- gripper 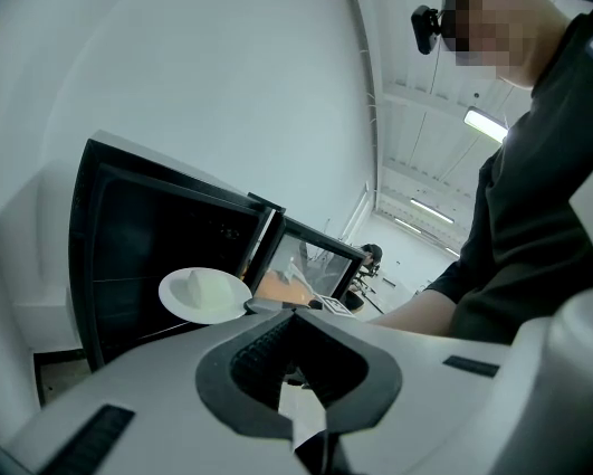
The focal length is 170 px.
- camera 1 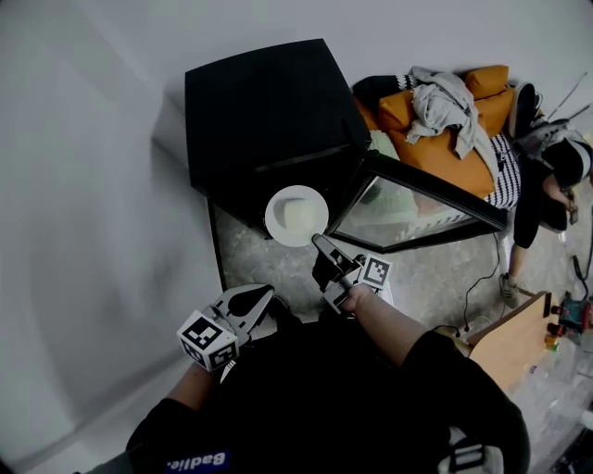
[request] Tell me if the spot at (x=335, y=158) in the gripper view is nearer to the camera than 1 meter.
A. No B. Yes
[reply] A
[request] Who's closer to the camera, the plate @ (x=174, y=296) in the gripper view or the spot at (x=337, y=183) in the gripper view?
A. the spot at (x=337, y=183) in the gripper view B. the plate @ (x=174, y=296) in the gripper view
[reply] B
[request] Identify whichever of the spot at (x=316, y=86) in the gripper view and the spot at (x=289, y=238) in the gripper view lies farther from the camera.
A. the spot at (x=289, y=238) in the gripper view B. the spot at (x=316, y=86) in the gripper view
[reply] B
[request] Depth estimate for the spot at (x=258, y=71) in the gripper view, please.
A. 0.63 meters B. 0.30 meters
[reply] A
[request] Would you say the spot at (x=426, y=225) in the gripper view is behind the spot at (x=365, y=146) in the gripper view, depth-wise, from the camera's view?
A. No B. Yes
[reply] B
